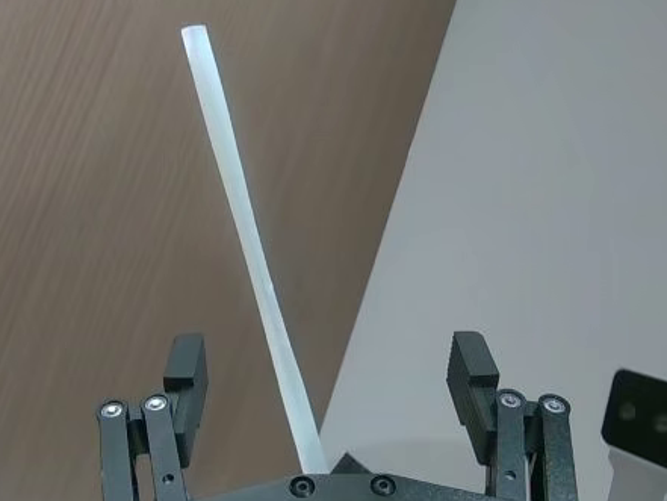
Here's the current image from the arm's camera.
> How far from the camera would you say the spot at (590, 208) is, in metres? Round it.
0.77m
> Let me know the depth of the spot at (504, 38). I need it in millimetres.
867mm
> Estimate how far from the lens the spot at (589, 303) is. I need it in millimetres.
754mm
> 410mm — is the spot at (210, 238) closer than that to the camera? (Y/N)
N
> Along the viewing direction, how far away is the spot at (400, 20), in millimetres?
773mm
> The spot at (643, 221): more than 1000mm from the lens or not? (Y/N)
N
